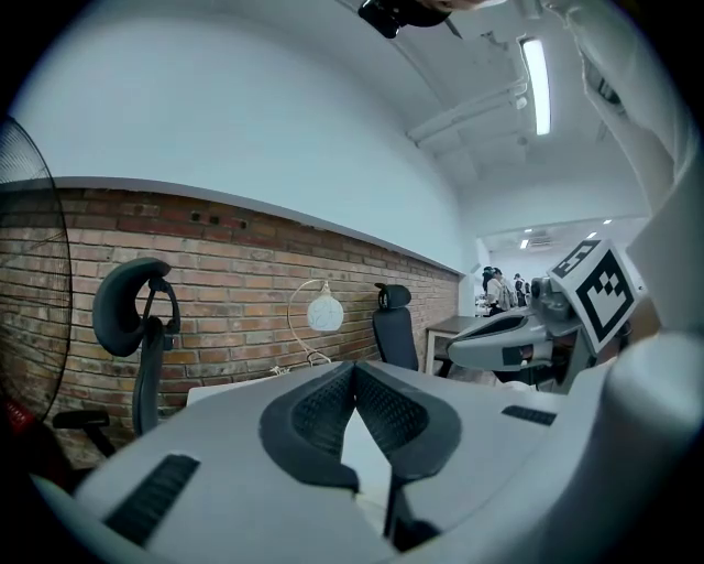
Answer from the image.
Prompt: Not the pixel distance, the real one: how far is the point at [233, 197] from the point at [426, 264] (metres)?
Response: 1.663 metres

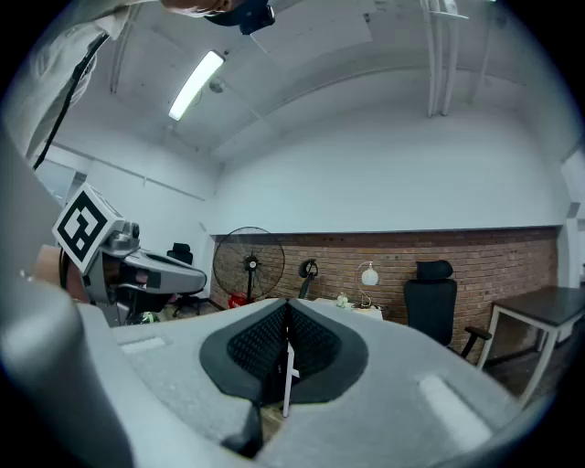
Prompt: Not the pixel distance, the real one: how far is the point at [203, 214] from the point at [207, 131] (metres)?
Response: 1.641 metres

